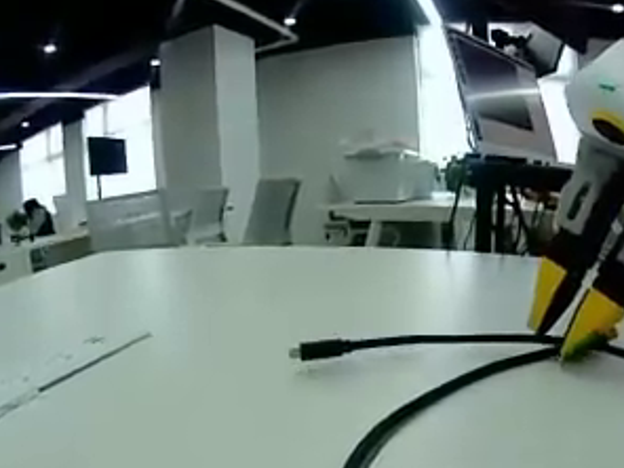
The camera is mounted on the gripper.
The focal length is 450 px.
pixel x=239, y=338 depth from viewpoint	0.335 m
lens-to-pixel x=376, y=296 distance	0.436 m
line length pixel x=53, y=114 to pixel x=376, y=296	7.257 m
pixel x=599, y=388 range from camera	0.206 m
pixel x=433, y=321 → pixel x=239, y=338 length	0.156 m
pixel x=300, y=142 depth value	5.022 m
pixel x=53, y=114 z distance from camera	6.060 m
d(pixel x=599, y=388, pixel x=300, y=142)	4.955 m
